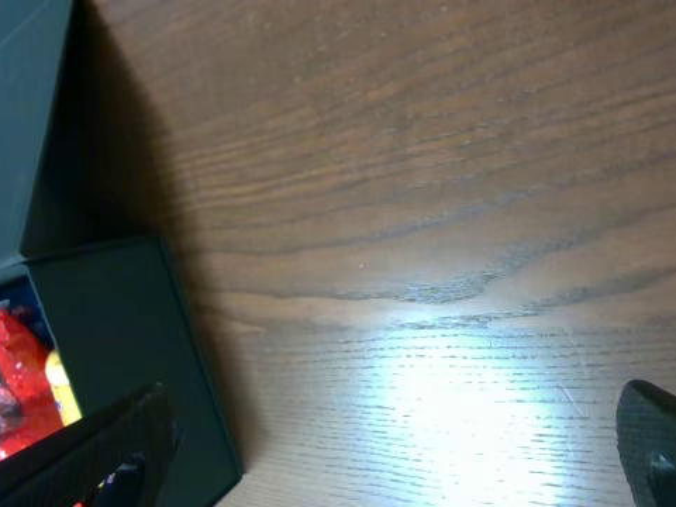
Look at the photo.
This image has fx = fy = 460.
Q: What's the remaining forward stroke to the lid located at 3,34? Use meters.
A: about 0.290 m
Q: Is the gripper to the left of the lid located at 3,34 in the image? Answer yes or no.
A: no
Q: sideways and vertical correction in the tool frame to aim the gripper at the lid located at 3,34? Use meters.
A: left: 0.281 m, then up: 0.078 m
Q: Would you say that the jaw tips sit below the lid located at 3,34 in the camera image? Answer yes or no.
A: yes
